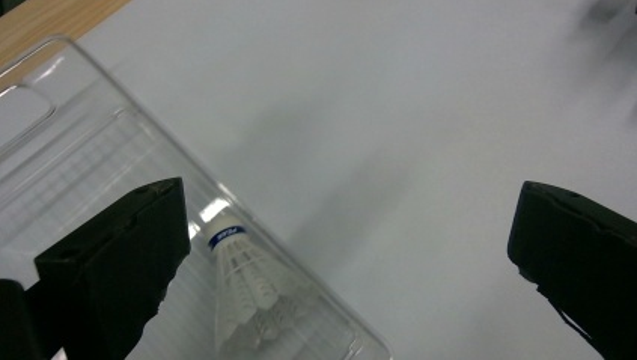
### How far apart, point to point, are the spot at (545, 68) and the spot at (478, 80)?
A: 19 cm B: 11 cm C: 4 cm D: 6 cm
D: 6 cm

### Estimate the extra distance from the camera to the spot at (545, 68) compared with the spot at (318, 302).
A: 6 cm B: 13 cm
A: 6 cm

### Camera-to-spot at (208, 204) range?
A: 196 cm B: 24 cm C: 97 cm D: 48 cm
B: 24 cm

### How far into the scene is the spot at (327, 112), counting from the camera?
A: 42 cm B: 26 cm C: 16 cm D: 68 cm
B: 26 cm

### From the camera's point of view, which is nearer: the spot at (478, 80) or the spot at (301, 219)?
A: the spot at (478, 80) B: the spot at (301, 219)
B: the spot at (301, 219)

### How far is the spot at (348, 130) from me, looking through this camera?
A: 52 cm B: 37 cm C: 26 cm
C: 26 cm

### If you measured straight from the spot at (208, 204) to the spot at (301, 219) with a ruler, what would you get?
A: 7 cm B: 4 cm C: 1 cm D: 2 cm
A: 7 cm

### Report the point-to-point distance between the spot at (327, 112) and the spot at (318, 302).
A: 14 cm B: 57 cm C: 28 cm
A: 14 cm

